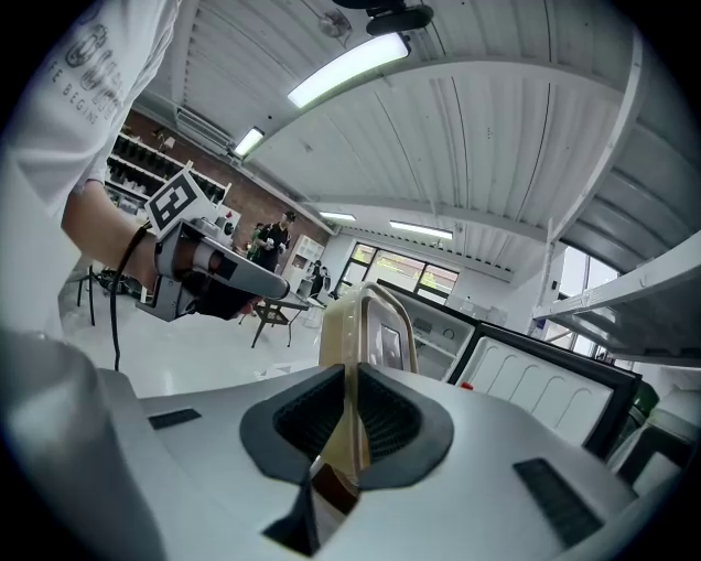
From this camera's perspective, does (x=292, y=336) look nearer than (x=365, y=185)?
Yes

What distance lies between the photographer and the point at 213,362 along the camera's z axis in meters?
1.182

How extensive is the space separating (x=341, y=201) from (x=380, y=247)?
5.612 feet

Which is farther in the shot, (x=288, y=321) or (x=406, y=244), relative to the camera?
(x=406, y=244)

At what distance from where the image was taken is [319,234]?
4935 millimetres

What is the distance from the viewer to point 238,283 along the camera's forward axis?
15.3 cm

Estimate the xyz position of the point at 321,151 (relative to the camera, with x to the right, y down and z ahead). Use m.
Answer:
(-0.499, -2.182, 2.386)

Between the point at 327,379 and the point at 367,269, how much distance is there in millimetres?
4569

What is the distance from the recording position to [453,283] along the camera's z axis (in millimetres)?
3677

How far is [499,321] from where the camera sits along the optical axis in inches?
106.51

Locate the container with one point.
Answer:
(368, 336)

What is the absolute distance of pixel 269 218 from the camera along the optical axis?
4362mm

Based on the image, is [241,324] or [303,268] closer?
[241,324]

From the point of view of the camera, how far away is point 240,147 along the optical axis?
2.176 m

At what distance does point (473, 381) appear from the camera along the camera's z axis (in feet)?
1.097

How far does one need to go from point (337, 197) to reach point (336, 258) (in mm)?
1764

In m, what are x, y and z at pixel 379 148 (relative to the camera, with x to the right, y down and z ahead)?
(0.386, -1.774, 1.869)

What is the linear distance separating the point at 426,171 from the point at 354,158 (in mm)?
1125
